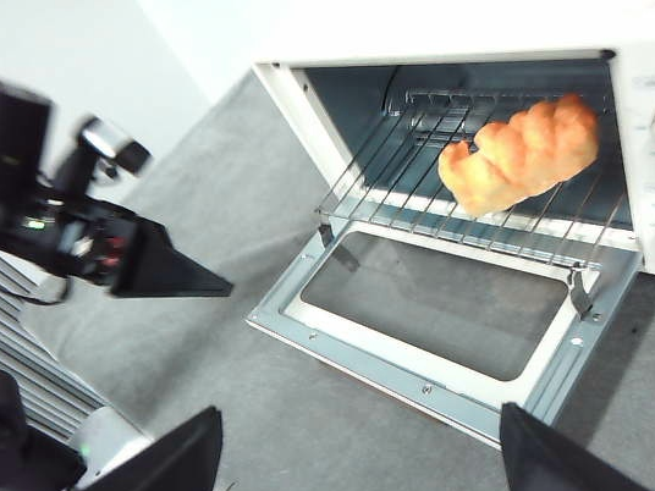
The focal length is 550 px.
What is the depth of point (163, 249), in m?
0.42
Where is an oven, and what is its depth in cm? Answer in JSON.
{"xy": [461, 313], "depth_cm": 46.0}
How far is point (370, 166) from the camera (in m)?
0.55
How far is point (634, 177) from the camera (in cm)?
31.6
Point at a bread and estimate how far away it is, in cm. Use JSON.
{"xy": [532, 152], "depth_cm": 36.6}
